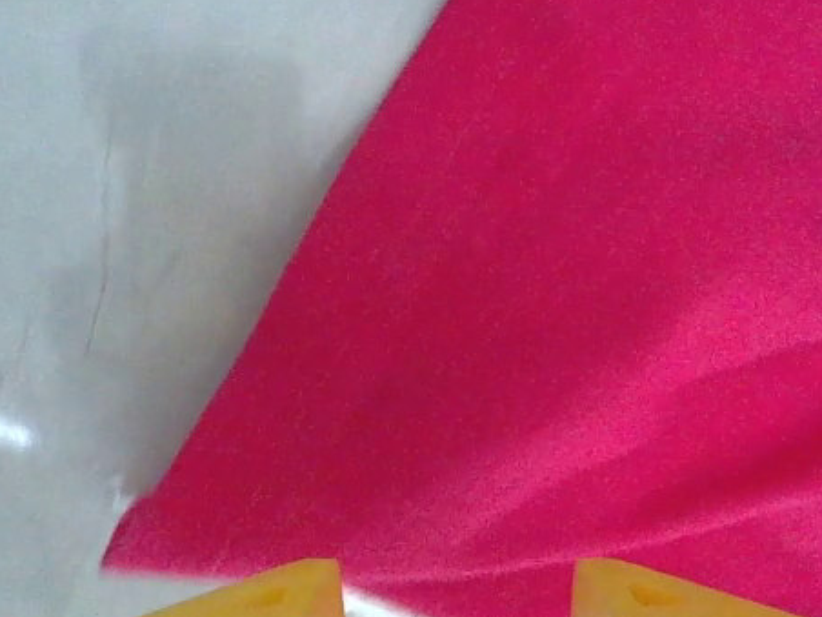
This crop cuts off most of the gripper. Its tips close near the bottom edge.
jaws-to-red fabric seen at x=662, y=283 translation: Right by 41 millimetres, up by 19 millimetres and forward by 61 millimetres
